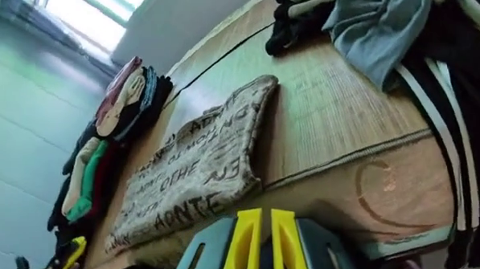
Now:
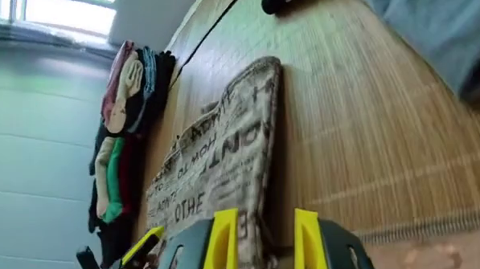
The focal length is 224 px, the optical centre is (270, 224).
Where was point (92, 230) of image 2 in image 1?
[51, 229]
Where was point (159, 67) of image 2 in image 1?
[158, 87]
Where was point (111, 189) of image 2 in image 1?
[84, 186]
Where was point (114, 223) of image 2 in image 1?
[75, 223]
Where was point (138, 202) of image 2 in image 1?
[108, 204]
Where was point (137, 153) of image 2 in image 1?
[116, 161]
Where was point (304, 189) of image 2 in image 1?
[284, 147]
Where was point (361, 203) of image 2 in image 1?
[323, 146]
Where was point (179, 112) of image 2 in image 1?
[173, 124]
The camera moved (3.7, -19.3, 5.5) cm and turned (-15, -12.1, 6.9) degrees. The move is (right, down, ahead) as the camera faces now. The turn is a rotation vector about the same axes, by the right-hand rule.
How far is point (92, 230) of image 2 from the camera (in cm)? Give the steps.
In image 1: (51, 229)
Lens distortion: too large to triangulate
Estimated depth ≈ 146.2 cm
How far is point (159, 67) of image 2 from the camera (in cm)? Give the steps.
In image 1: (158, 87)
Lens distortion: too large to triangulate
Estimated depth ≈ 99.2 cm
